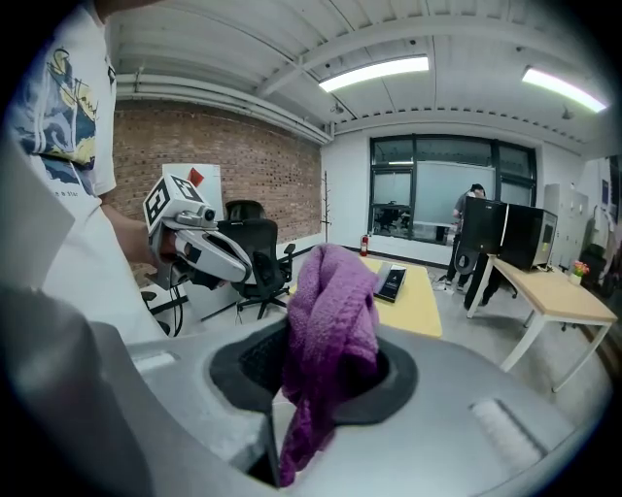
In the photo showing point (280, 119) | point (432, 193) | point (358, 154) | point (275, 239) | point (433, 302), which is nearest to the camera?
point (433, 302)

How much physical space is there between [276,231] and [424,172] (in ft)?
9.587

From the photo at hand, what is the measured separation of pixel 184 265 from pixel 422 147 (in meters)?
3.525

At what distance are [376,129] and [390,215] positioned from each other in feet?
5.776

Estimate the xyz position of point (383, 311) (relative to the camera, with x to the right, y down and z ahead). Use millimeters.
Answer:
(233, 223, 465)

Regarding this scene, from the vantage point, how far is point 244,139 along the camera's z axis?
66.24 inches

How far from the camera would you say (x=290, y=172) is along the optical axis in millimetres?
2473

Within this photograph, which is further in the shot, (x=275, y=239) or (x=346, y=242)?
(x=346, y=242)

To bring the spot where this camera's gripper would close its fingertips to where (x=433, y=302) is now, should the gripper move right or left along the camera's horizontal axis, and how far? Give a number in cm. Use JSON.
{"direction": "right", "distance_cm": 47.7}

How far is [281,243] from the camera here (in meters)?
2.636

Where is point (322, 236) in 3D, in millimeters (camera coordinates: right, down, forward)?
(142, -272, 3644)

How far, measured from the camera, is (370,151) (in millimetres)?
2671

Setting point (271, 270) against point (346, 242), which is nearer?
point (271, 270)

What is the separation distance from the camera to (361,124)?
2317mm

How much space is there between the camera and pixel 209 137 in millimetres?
1317

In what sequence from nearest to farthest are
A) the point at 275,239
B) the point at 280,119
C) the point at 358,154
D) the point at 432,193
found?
1. the point at 275,239
2. the point at 280,119
3. the point at 432,193
4. the point at 358,154

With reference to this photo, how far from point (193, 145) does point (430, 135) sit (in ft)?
12.280

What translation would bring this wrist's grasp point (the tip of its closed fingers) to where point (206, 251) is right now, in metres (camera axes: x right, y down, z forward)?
(-0.125, -0.047, 0.047)

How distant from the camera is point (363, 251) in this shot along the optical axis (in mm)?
2918

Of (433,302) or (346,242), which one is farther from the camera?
(346,242)

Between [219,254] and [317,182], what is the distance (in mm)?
3320

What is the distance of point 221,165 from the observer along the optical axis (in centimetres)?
154.3

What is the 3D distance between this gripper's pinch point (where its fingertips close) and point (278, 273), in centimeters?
107.9

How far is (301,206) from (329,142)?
5.356 ft

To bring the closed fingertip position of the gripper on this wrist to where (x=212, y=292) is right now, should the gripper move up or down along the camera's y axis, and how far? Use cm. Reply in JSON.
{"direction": "down", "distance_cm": 39.3}

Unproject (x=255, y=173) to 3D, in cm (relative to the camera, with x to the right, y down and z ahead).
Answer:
(-90.7, -109.7, 195.7)

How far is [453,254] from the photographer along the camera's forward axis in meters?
1.589
